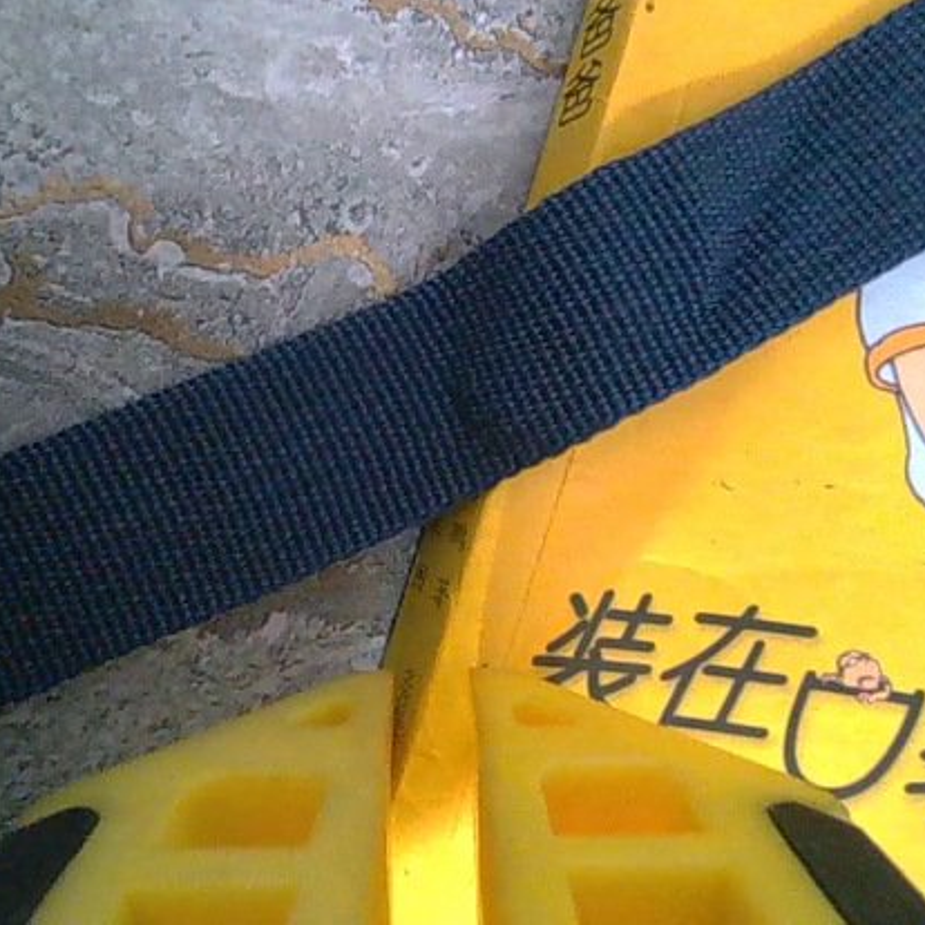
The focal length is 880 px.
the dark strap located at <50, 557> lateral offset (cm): 4 to the left
